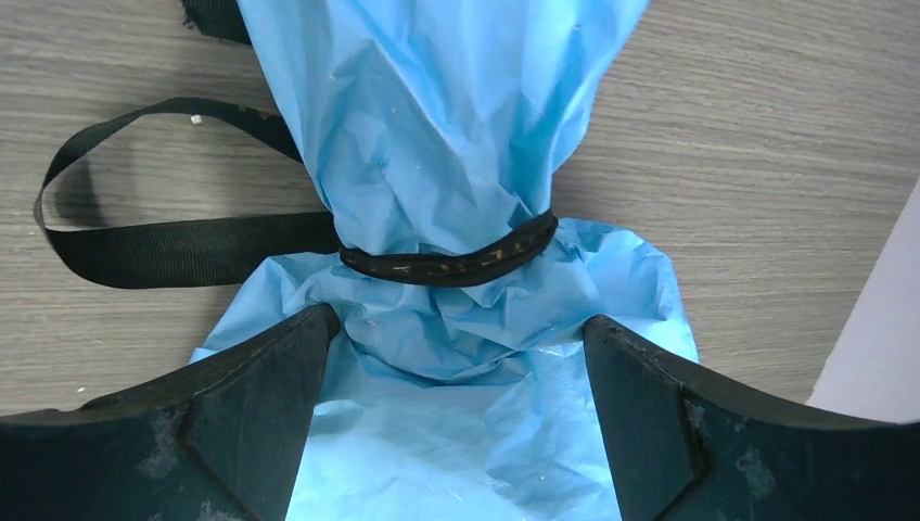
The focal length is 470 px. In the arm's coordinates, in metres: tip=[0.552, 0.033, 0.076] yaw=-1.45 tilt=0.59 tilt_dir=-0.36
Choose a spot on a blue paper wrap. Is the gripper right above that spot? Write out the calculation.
Blue paper wrap: pixel (432, 91)
Spot straight below the gripper: (453, 315)
Offset right in the picture ≈ -0.008 m
Offset up in the picture ≈ 0.067 m
Picture right, in the arm's axes = (cos(yaw), sin(yaw)) = (cos(-1.45), sin(-1.45)) = (0.121, -0.993)
Picture up, in the arm's axes = (-sin(yaw), cos(yaw)) = (0.993, 0.121)
Move = offset right × picture right + offset up × picture up = -0.008 × (0.121, -0.993) + 0.067 × (0.993, 0.121) = (0.066, 0.016) m
Goal = tip + move = (0.552, 0.033) + (0.066, 0.016) = (0.618, 0.049) m
Length of the move = √(0.066² + 0.016²) = 0.068 m
Lined up (within 0.02 m)? 0.068 ≥ 0.02, so no
